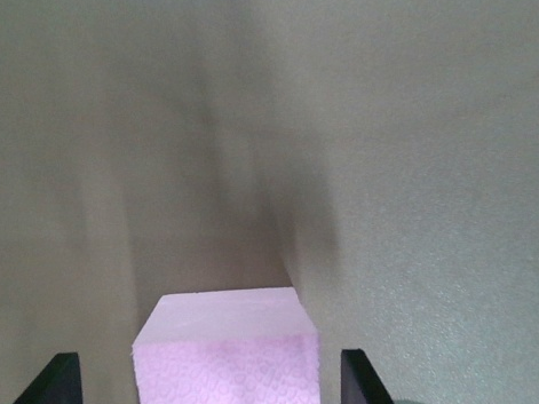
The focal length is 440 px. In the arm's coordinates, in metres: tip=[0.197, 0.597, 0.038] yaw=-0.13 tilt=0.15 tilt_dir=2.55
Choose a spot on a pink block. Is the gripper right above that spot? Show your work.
Pink block: at (227, 362)
Going straight down, the gripper lands at: (211, 356)
Gap right in the image ≈ 0.010 m
Gap up in the image ≈ 0.008 m
Image right, in the arm's axes = (cos(yaw), sin(yaw)) = (cos(-0.13), sin(-0.13)) = (0.992, -0.130)
Image up, in the arm's axes = (-sin(yaw), cos(yaw)) = (0.130, 0.992)
Move = gap right × image right + gap up × image up = 0.010 × (0.992, -0.130) + 0.008 × (0.130, 0.992) = (0.011, 0.007) m
Target = tip + move = (0.197, 0.597) + (0.011, 0.007) = (0.208, 0.604) m
Distance to move = √(0.011² + 0.007²) = 0.013 m
Lined up (within 0.02 m)? 0.013 < 0.02, so yes
